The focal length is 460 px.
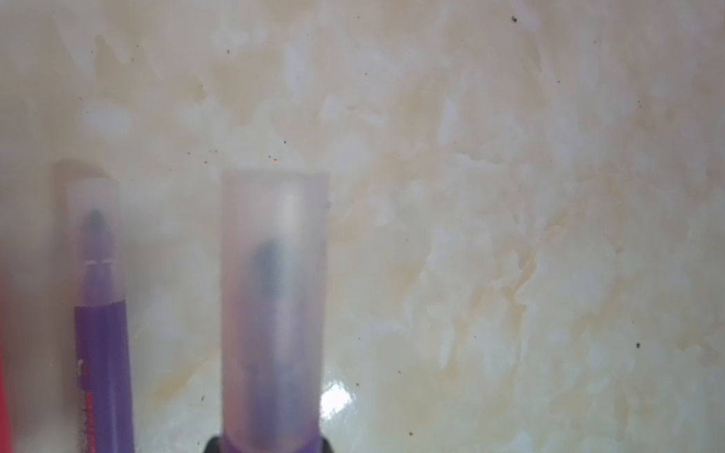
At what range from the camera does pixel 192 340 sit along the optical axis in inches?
6.07

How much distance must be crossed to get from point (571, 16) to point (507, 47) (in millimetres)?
63

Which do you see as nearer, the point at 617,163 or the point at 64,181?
the point at 64,181

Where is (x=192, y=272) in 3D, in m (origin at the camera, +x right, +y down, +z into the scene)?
(-0.060, 0.015, 0.155)

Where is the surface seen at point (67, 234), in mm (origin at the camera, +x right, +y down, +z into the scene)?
(-92, 3, 130)

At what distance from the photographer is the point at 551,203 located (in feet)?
0.900

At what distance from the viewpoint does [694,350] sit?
348 millimetres

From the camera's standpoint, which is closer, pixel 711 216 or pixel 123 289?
pixel 123 289

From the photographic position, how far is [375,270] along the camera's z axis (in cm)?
20.2

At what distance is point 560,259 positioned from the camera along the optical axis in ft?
0.904

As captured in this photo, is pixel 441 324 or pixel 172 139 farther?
pixel 441 324

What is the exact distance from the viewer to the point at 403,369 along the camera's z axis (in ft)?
0.683

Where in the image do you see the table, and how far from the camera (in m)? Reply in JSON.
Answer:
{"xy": [552, 108], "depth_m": 0.280}

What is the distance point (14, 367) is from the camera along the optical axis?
0.121 metres

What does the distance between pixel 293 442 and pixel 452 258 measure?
171 millimetres

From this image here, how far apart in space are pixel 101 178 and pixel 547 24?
0.832 ft

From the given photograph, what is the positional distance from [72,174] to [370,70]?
130 mm

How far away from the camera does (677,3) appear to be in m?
0.372
